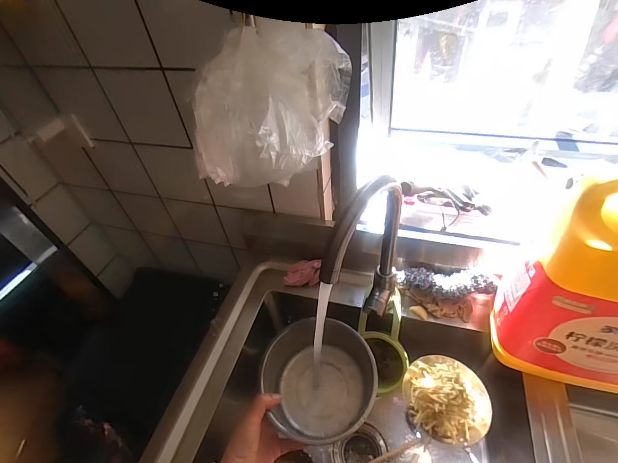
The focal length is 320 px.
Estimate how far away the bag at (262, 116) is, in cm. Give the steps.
Edges: (248, 26), (248, 187)
Physical size ~ 21.7 cm
Size in pixels = 187 - 26 = 161 px
Distance from the camera = focal length * physical size / size in pixels = 320 * 21.7 / 161 = 43.1 cm
